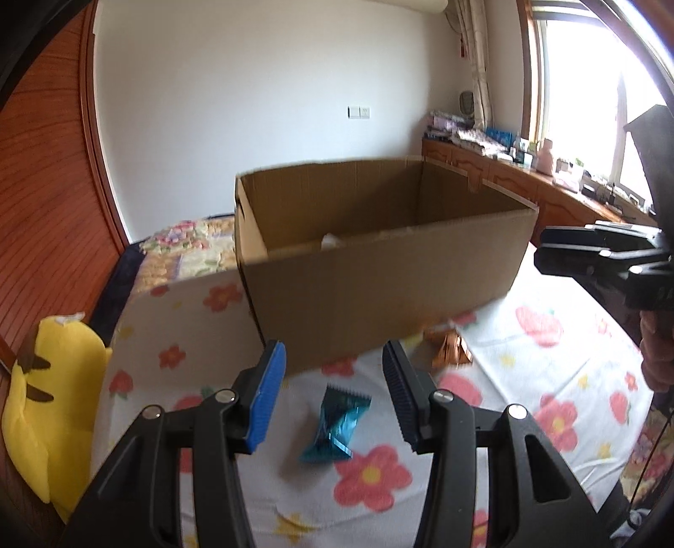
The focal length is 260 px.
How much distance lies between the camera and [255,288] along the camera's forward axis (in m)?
0.147

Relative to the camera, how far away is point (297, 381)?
0.210m

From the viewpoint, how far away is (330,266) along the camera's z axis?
155 millimetres

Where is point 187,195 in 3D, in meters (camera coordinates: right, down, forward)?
(-1.097, -0.625, 1.624)

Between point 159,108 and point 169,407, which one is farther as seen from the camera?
point 159,108

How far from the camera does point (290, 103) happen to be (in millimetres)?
1479

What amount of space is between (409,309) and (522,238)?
0.160 metres

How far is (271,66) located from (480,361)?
193.2 centimetres

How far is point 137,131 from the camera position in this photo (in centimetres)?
118.3

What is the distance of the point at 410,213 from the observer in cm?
44.0

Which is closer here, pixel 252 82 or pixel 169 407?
pixel 169 407

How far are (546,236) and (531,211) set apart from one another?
7.9cm

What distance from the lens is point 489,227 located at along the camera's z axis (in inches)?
7.51

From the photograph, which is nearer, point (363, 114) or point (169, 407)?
point (169, 407)

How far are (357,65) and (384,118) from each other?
0.490 m

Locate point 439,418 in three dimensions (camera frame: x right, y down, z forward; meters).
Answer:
(0.032, 0.042, 0.066)

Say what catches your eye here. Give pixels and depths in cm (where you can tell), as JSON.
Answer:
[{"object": "wooden cabinet", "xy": [527, 186], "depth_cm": 110.8}, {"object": "teal snack packet", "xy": [337, 422], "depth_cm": 16.2}, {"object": "copper foil packet", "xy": [449, 348], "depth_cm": 20.4}, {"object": "yellow plush toy", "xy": [46, 392]}, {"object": "cardboard box", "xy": [379, 274], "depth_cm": 17.4}]

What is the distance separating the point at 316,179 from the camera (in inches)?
13.84
